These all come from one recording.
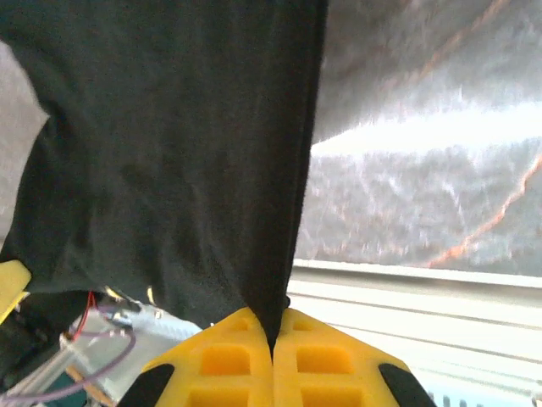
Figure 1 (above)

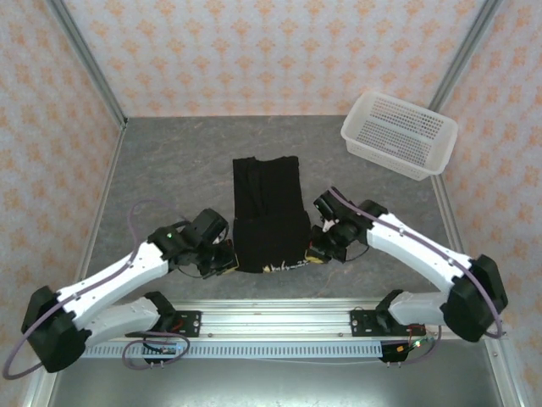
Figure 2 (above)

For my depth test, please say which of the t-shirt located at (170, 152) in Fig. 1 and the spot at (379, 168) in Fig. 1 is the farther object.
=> the t-shirt located at (170, 152) in Fig. 1
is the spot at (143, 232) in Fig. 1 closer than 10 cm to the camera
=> no
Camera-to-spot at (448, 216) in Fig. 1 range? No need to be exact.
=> 17 cm
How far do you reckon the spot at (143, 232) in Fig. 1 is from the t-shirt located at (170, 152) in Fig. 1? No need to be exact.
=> 6 cm
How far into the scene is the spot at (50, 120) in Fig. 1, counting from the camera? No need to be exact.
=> 26 cm
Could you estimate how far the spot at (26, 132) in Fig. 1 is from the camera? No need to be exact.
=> 29 cm
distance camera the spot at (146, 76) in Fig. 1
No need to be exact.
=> 20 cm
